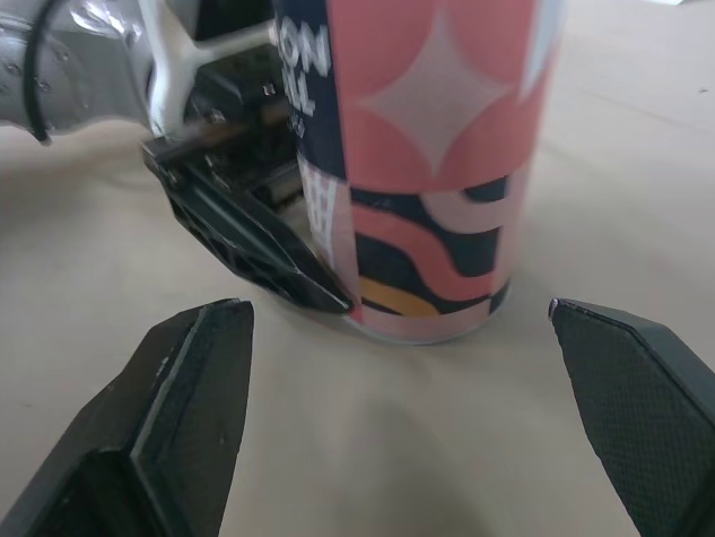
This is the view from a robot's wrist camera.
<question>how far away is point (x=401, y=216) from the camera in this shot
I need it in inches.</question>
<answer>4</answer>
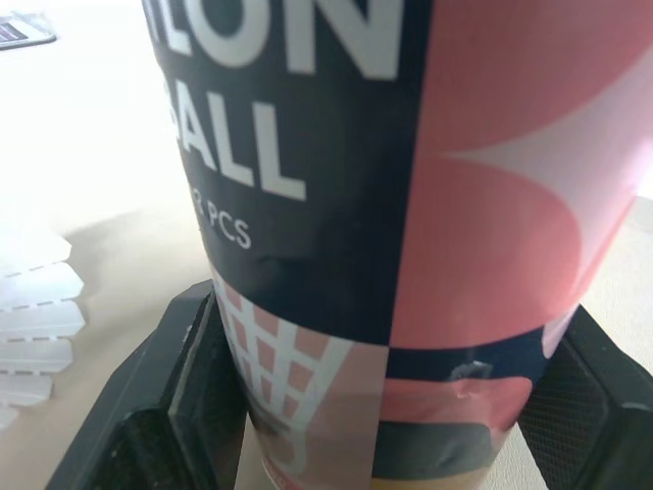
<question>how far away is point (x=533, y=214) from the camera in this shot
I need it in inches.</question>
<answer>2</answer>
